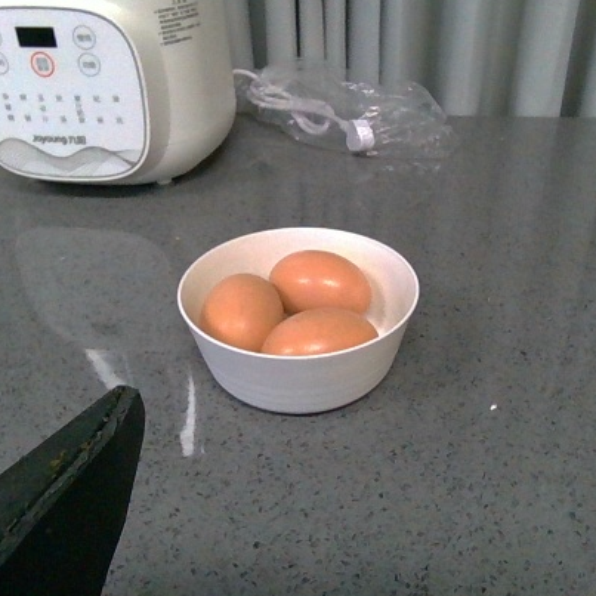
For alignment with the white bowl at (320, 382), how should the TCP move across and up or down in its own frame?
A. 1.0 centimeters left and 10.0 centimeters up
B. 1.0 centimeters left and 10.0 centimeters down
B
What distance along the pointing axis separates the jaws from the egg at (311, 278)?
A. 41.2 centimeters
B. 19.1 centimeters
B
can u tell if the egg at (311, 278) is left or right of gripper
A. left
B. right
A
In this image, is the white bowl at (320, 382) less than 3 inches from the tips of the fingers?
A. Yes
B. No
B
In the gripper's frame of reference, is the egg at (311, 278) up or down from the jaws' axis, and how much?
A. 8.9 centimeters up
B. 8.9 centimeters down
B
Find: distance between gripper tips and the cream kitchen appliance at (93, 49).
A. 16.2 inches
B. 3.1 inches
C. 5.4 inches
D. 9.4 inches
A
